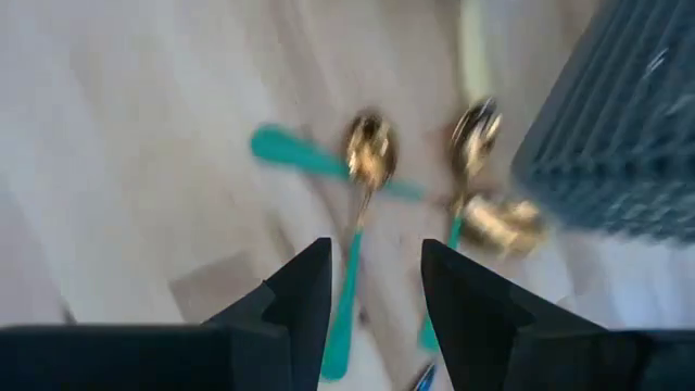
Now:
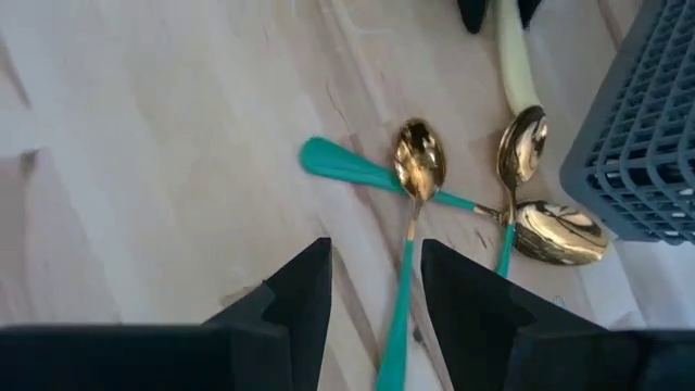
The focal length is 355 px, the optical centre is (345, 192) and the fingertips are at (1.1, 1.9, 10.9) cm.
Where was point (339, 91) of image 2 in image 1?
[294, 79]
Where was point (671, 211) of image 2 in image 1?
[610, 204]
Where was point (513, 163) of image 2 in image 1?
[465, 155]
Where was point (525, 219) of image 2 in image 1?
[473, 208]
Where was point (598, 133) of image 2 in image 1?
[547, 130]
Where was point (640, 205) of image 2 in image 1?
[583, 198]
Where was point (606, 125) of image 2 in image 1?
[555, 122]
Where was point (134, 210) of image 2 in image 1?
[78, 200]
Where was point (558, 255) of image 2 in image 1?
[502, 241]
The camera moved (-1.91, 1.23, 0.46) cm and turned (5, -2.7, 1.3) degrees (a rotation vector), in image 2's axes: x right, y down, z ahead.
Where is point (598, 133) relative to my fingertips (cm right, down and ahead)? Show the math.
In image 1: (547, 130)
Lens distortion: small
With the camera's turn undone = (547, 130) rotated by (-5, 2.7, -1.3) degrees = (566, 155)
Shift in x = 566 - 598 = -32 px
Pixels from centre = 566 - 345 = 221 px
Depth = (focal length * move right - pixels from centre * move ahead) / shift = (355 * (-1.91) - 221 * 0.46) / (-32) = (-678.05 - 101.66) / (-32) = -779.71 / (-32) = 24.4 cm
Right of the camera ≈ 17.6 cm
Down from the camera ≈ -4.1 cm
From the fingertips = (right, down, depth) - fingertips = (17.6, -4.1, 24.4) - (1.1, 1.9, 10.9) = (16.5, -6.0, 13.5) cm
Between the fingers? no
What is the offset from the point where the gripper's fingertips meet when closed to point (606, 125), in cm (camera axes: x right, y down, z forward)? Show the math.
In image 1: (555, 122)
Lens distortion: small
With the camera's turn undone = (555, 122) rotated by (-5, 2.7, -1.3) degrees = (574, 147)
Shift in x = 574 - 606 = -32 px
Pixels from centre = 574 - 345 = 229 px
Depth = (focal length * move right - pixels from centre * move ahead) / shift = (355 * (-1.91) - 229 * 0.46) / (-32) = (-678.05 - 105.34) / (-32) = -783.39 / (-32) = 24.5 cm
Right of the camera ≈ 18.2 cm
Down from the camera ≈ -4.7 cm
From the fingertips = (right, down, depth) - fingertips = (18.2, -4.7, 24.5) - (1.1, 1.9, 10.9) = (17.1, -6.6, 13.6) cm
Between the fingers? no
